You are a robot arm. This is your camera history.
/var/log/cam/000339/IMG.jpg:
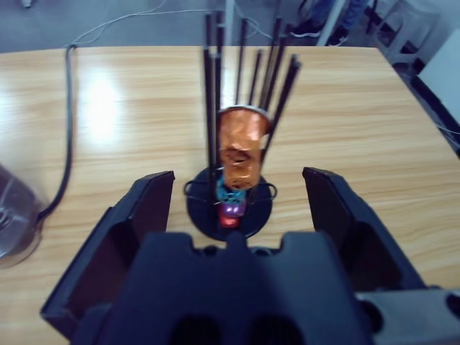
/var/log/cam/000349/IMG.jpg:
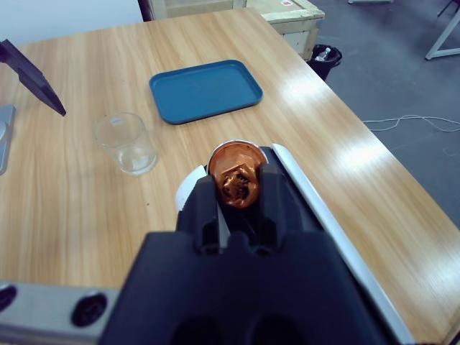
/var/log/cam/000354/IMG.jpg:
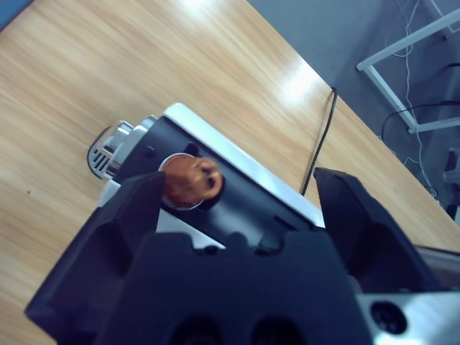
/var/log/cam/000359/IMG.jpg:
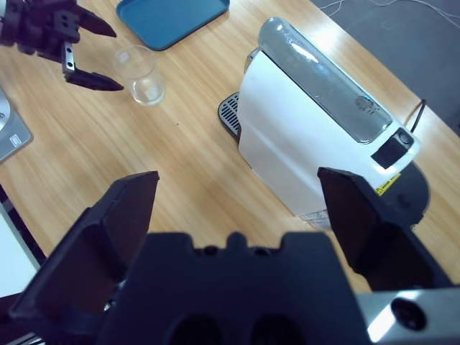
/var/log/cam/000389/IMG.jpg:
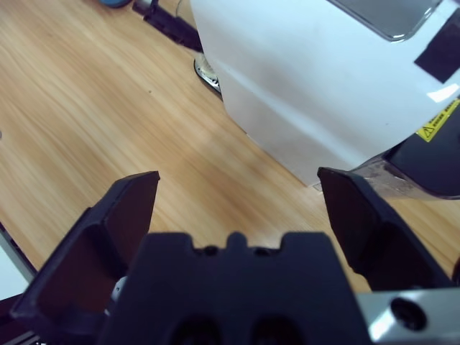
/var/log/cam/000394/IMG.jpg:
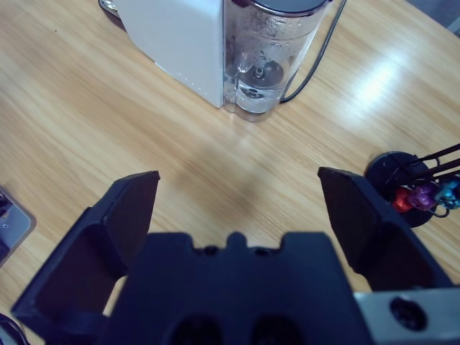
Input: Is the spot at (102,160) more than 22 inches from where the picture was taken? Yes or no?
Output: No.
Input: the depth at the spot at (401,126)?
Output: 13.2 inches.
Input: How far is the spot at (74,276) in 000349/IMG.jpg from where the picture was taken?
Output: 11.6 inches.
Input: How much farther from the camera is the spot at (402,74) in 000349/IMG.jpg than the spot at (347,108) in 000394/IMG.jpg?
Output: 60.2 inches.
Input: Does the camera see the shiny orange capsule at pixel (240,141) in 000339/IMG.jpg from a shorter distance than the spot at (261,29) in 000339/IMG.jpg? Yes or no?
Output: Yes.
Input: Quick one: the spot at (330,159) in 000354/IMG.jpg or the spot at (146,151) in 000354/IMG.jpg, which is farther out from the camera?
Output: The spot at (330,159) in 000354/IMG.jpg.
